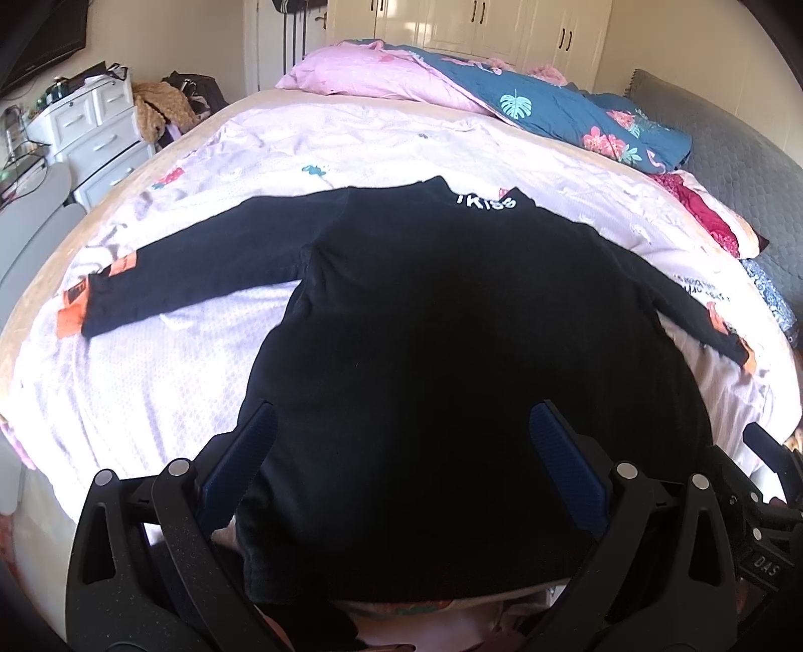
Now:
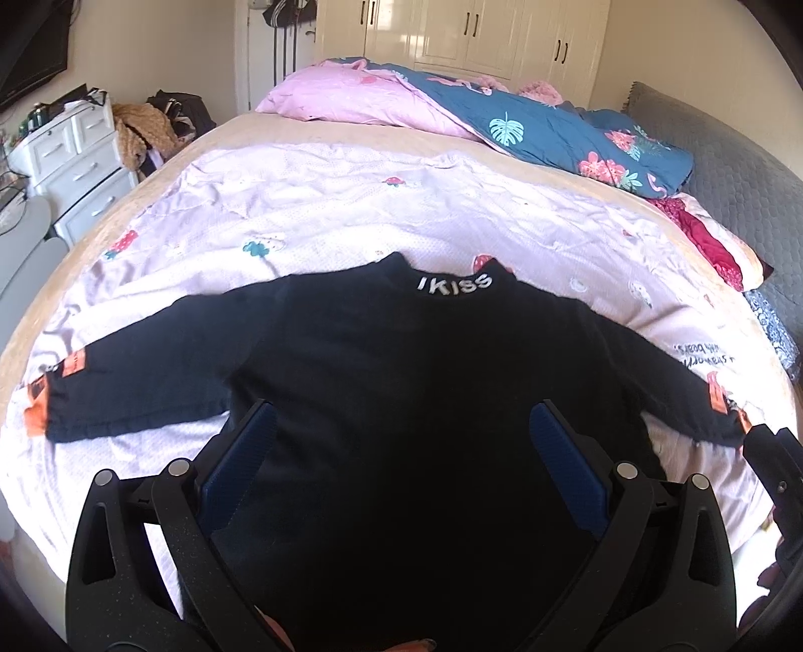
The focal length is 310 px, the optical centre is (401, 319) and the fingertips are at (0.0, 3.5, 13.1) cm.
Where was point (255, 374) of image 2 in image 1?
[330, 248]
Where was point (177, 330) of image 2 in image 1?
[245, 222]
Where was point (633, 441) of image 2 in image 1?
[647, 326]
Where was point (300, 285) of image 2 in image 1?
[359, 194]
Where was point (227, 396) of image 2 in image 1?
[303, 263]
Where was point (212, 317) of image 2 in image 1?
[282, 211]
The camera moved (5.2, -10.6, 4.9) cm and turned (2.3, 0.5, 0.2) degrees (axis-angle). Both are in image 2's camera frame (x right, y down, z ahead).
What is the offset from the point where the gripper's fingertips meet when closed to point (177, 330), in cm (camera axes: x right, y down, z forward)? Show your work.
Same point in image 1: (245, 222)
Lens distortion: too large to triangulate
Estimated depth ≈ 25.4 cm
Right of the camera ≈ -22.6 cm
Down from the camera ≈ 1.1 cm
Offset = (right, down, depth) − fingertips = (-22.6, 1.1, 25.4) − (0.0, 3.5, 13.1) = (-22.6, -2.4, 12.3) cm
Between the fingers? no
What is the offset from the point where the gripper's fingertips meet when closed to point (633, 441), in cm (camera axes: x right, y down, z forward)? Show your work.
Same point in image 1: (647, 326)
Lens distortion: too large to triangulate
Estimated depth ≈ 22.8 cm
Right of the camera ≈ 23.3 cm
Down from the camera ≈ 12.3 cm
Offset = (right, down, depth) − fingertips = (23.3, 12.3, 22.8) − (0.0, 3.5, 13.1) = (23.3, 8.8, 9.7) cm
Between the fingers? no
